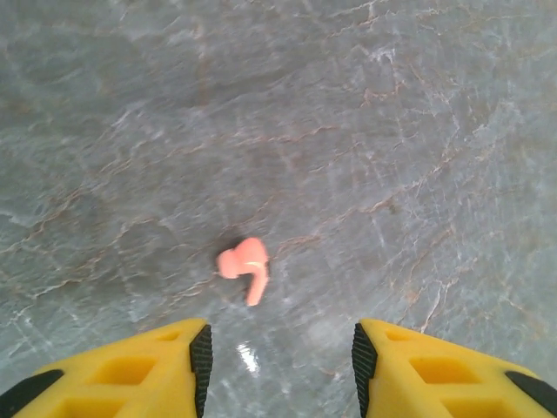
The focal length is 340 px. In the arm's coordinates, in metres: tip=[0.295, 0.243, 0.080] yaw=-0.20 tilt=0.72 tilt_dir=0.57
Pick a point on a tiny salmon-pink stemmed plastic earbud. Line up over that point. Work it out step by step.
Tiny salmon-pink stemmed plastic earbud: at (246, 259)
Where the gripper would land: (200, 288)
Error right in the picture ≈ 0.017 m
Error up in the picture ≈ 0.014 m
Picture right, in the arm's axes = (cos(yaw), sin(yaw)) = (cos(-0.20), sin(-0.20)) = (0.980, -0.199)
Picture up, in the arm's axes = (-sin(yaw), cos(yaw)) = (0.199, 0.980)
Move = error right × picture right + error up × picture up = 0.017 × (0.980, -0.199) + 0.014 × (0.199, 0.980) = (0.019, 0.010) m
Target = tip + move = (0.295, 0.243) + (0.019, 0.010) = (0.314, 0.253) m
Length of the move = √(0.019² + 0.010²) = 0.021 m
Already lined up (within 0.02 m)? 0.021 ≥ 0.02, so no
